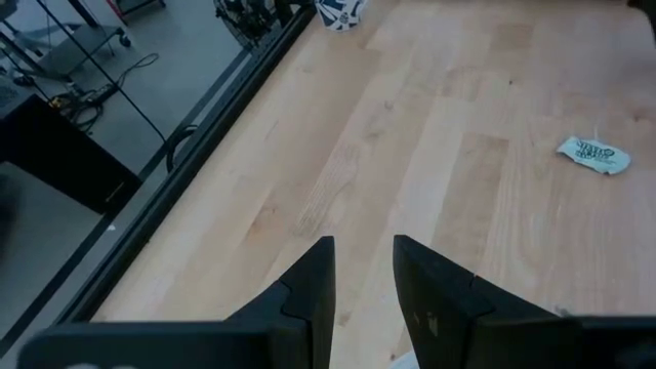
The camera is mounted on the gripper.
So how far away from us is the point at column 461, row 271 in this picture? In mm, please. ~77 millimetres.
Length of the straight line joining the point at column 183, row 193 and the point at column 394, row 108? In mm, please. ~280 millimetres.
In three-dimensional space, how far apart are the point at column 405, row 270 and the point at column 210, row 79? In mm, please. ~2203 millimetres.
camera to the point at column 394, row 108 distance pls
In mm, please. ~415 millimetres.
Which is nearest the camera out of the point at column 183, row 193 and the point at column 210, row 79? The point at column 183, row 193.
